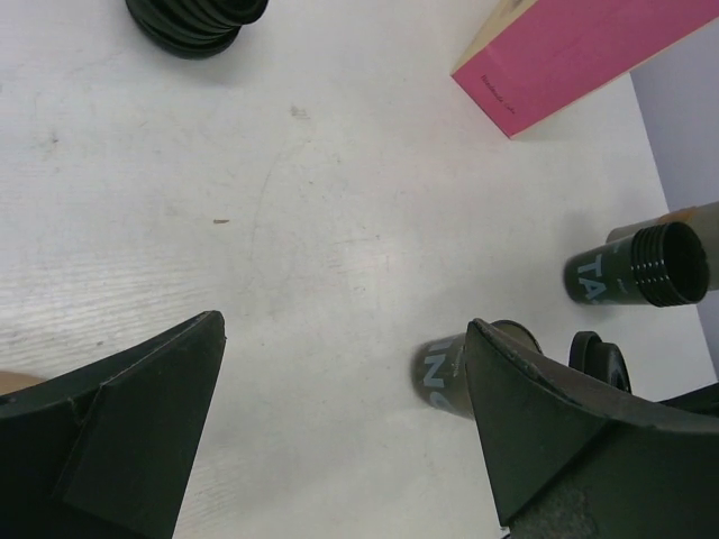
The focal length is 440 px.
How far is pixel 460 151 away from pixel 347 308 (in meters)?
0.234

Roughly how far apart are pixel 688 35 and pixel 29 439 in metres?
0.497

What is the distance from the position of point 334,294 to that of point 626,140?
0.571 meters

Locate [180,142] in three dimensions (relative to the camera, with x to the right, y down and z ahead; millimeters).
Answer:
(-140, -105, 348)

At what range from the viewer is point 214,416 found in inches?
12.80

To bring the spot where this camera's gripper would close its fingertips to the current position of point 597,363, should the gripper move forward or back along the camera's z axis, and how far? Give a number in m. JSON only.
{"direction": "forward", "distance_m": 0.136}

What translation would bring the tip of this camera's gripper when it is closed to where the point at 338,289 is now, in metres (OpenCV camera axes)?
(-0.011, -0.004, 0.244)

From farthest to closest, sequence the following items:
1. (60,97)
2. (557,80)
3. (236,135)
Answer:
(557,80) > (236,135) > (60,97)

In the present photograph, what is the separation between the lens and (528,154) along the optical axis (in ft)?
1.822

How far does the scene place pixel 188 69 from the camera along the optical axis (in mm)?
361

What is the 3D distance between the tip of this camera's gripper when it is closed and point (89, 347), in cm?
23.0

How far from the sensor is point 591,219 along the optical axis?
0.597 metres

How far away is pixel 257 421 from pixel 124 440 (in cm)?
26.6

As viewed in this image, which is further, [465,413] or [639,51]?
[639,51]

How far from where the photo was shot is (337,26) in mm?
443

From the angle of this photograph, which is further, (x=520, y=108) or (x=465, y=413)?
(x=520, y=108)

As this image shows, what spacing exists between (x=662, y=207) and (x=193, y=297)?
0.722 meters

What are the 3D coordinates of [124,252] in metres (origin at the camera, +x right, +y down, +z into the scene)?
(-0.167, -0.016, 0.315)

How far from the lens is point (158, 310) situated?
0.320 meters

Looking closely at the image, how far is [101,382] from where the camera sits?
0.086 metres

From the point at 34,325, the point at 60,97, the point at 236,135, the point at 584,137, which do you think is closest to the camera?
the point at 34,325

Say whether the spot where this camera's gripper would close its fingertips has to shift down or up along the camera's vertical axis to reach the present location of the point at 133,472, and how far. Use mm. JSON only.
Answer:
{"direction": "down", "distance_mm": 24}

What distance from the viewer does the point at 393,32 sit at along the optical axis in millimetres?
480

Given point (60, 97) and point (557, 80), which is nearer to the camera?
point (60, 97)

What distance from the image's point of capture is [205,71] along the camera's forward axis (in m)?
0.367

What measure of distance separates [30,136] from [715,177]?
89.2 cm

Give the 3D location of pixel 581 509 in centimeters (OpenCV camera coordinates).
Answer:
(3.7, 3.8, 7.1)
